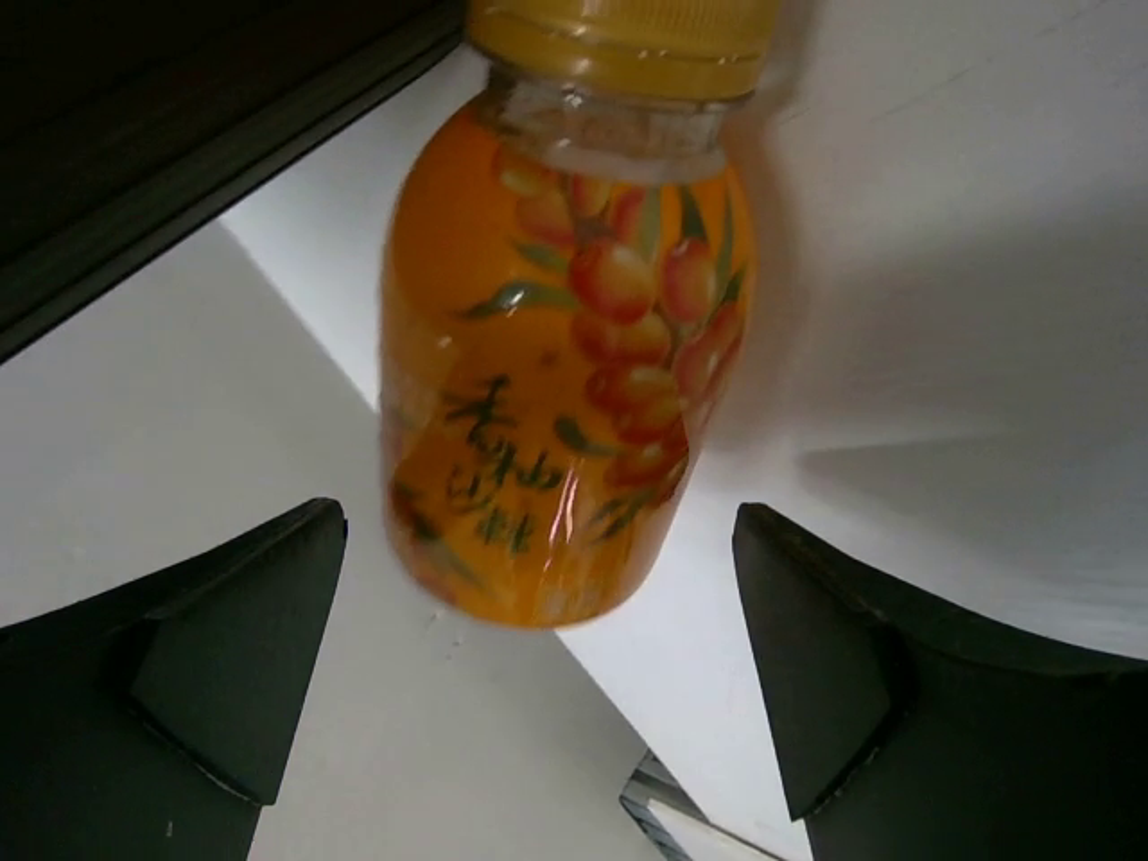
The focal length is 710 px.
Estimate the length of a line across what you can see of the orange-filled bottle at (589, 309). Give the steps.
Physical span ≈ 5.7 cm
Opposite edges: (382, 292), (747, 322)
Apparent span = √((747 − 382)² + (322 − 292)²) = 366 px
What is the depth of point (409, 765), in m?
0.409
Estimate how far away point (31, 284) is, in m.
0.084
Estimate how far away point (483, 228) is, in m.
0.095
